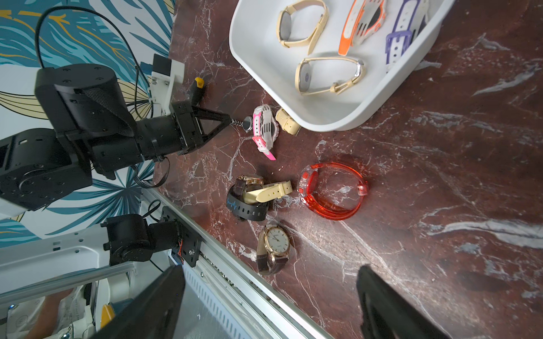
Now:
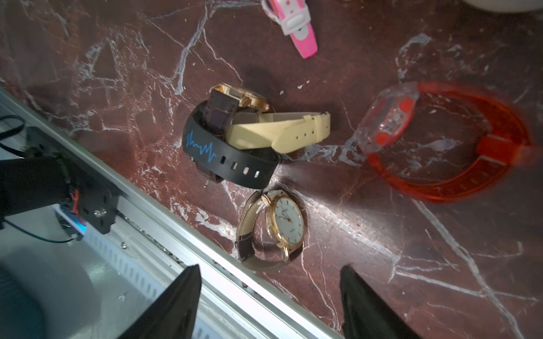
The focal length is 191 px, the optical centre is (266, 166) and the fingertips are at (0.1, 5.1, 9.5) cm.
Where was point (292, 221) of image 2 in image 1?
[280, 241]
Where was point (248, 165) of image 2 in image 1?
[254, 210]
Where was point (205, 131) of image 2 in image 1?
[233, 197]
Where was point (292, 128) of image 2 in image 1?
[266, 191]
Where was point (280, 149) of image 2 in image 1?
[261, 201]
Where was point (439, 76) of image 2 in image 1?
[333, 157]
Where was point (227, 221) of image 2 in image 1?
[254, 250]
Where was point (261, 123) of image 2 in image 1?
[257, 190]
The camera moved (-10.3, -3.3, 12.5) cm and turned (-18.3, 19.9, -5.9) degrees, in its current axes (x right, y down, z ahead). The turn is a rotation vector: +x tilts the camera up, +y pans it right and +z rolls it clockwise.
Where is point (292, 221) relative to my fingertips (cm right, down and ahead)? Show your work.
Same point in image 1: (280, 241)
Lens distortion: small
Without the rotation = (280, 241) rotated by (18.3, -19.9, 5.9) degrees = (209, 175)
Parallax in x = 209 - 292 = -83 px
Pixels from centre = 209 - 266 = -57 px
Depth = (focal length * move right - pixels from centre * move ahead) / parallax = (191 * (-10.3) - (-57) * 12.5) / (-83) = (-1967.3 - (-712.5)) / (-83) = -1254.8 / (-83) = 15.1 cm
Right of the camera ~ 2.0 cm
Down from the camera ~ 4.0 cm
Offset = (right, down, depth) - fingertips = (2.0, 4.0, 15.1) - (0.1, 5.1, 9.5) = (1.9, -1.1, 5.6) cm
Between the fingers? no
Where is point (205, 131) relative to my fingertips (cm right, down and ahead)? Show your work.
Same point in image 1: (233, 197)
Lens distortion: small
Without the rotation = (233, 197) rotated by (18.3, -19.9, 5.9) degrees = (156, 127)
Parallax in x = 156 - 205 = -49 px
Pixels from centre = 156 - 266 = -110 px
Depth = (focal length * move right - pixels from centre * move ahead) / parallax = (191 * (-10.3) - (-110) * 12.5) / (-49) = (-1967.3 - (-1375)) / (-49) = -592.3 / (-49) = 12.1 cm
Right of the camera = (x - centre x) * depth / focal length = (205 - 266) * 12.1 / 191 = -3.9 cm
Down from the camera = (y - centre y) * depth / focal length = (131 - 166) * 12.1 / 191 = -2.2 cm
Offset = (right, down, depth) - fingertips = (-3.9, -2.2, 12.1) - (0.1, 5.1, 9.5) = (-4.0, -7.3, 2.6) cm
Between the fingers? no
